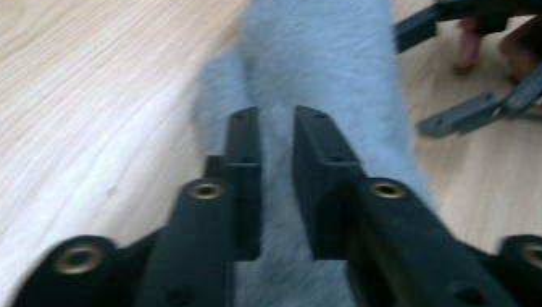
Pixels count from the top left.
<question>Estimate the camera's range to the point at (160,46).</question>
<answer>Close to 0.21 metres.</answer>
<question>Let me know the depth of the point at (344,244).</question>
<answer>Close to 0.08 metres.</answer>
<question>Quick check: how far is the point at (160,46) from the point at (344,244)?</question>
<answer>My estimate is 0.18 metres.</answer>
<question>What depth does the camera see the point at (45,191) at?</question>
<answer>The point at (45,191) sits about 0.16 metres away.</answer>
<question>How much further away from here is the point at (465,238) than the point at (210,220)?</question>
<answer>I'd say 0.14 metres.</answer>
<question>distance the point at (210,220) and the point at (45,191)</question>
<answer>Roughly 0.13 metres in a straight line.</answer>
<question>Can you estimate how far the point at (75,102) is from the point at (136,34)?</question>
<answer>0.06 metres or so.</answer>
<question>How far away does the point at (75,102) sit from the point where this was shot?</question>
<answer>The point at (75,102) sits about 0.18 metres away.</answer>
